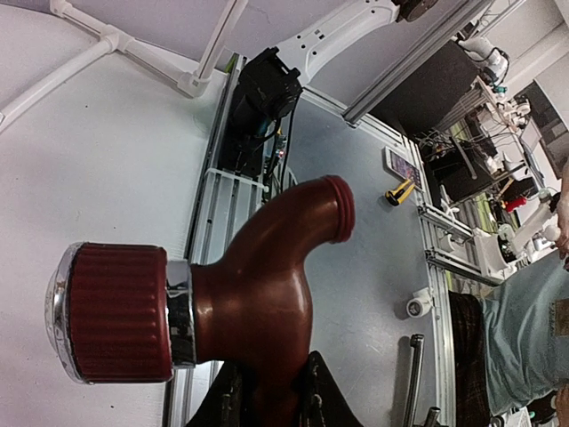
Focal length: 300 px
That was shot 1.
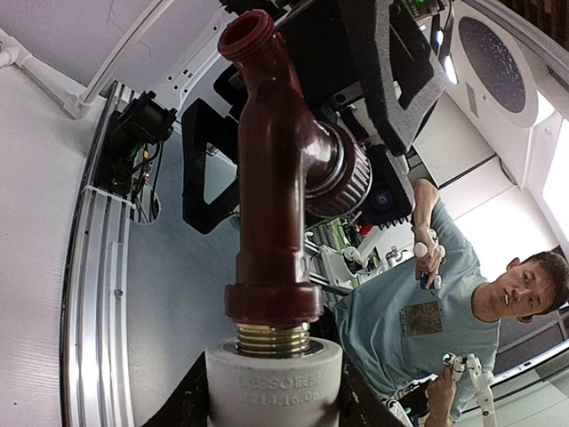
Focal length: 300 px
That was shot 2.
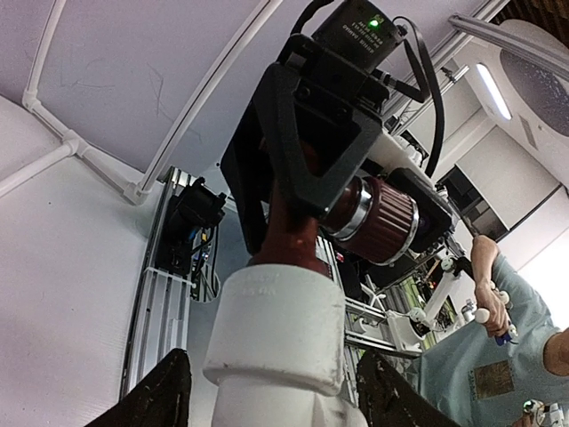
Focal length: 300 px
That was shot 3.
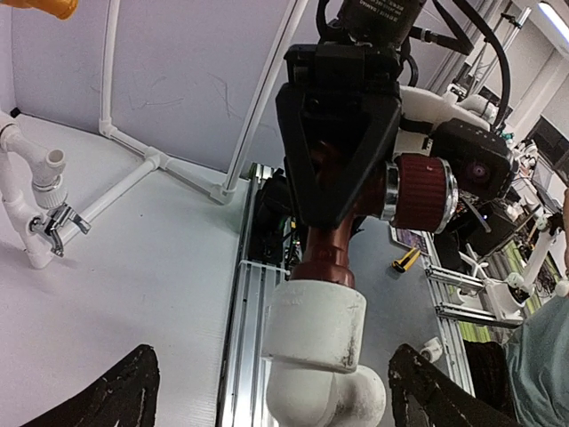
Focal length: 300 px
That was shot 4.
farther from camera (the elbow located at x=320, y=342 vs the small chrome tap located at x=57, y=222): small chrome tap
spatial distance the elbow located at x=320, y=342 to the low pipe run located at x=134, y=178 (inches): 24.4
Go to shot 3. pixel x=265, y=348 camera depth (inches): 2.4
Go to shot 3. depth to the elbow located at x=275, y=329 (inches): 2.5
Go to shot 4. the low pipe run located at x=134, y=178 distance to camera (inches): 23.9
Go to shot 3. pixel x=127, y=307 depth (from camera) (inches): 17.3
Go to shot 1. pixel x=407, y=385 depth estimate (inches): 17.6
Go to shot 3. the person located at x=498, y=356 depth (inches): 25.5
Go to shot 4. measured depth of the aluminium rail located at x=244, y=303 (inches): 20.4
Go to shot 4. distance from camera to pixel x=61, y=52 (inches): 21.2
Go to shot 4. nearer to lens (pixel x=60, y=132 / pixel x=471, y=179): pixel x=471, y=179
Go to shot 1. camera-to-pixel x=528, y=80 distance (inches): 139.3
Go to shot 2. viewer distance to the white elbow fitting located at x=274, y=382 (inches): 2.5
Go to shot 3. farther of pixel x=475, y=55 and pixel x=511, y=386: pixel x=475, y=55
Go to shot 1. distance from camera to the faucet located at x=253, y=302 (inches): 2.7
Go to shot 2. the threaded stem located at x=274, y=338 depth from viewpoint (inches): 2.8
